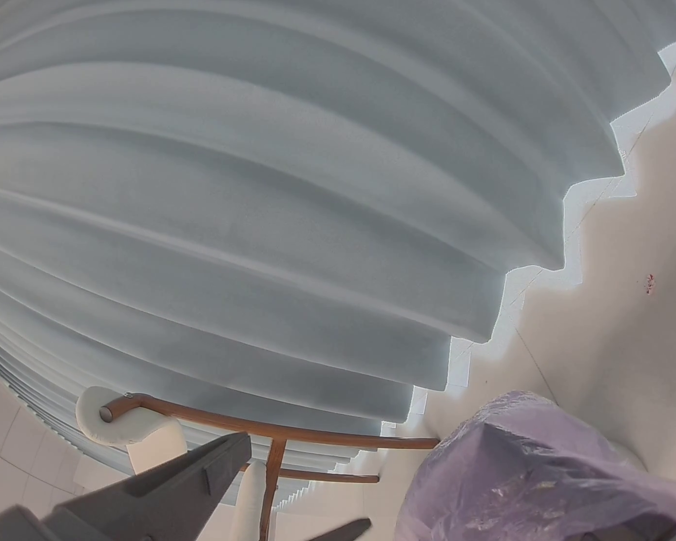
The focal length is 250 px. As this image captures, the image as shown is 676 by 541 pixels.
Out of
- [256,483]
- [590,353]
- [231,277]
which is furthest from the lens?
[231,277]

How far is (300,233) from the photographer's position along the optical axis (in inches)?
15.68

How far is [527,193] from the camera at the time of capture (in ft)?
1.147

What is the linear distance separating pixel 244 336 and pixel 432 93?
0.527m

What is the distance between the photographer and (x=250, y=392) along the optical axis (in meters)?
0.590

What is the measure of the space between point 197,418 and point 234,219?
37.5 centimetres

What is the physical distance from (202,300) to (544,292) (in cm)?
67.4

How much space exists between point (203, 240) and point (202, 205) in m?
0.053

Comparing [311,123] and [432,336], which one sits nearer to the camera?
[311,123]

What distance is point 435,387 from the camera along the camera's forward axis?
0.548 meters

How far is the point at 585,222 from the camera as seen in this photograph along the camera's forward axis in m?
0.344

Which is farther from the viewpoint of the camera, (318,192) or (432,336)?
(432,336)

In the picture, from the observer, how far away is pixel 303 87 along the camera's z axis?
11.49 inches

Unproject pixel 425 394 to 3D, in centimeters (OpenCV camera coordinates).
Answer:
(24.1, 34.0, 62.0)

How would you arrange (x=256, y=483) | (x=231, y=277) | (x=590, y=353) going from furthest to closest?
1. (x=231, y=277)
2. (x=256, y=483)
3. (x=590, y=353)

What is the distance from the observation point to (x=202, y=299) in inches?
18.64

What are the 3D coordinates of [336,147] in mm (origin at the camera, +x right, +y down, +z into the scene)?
(-5, -162, 323)

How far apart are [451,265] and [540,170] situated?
0.801 ft

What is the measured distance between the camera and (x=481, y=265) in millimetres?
461

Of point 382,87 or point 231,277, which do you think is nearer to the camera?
point 382,87

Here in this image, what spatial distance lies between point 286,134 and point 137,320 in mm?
575

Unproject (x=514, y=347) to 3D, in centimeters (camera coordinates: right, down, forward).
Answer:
(35.7, 14.8, 42.3)

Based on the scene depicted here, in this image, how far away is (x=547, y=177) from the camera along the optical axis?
1.183 ft
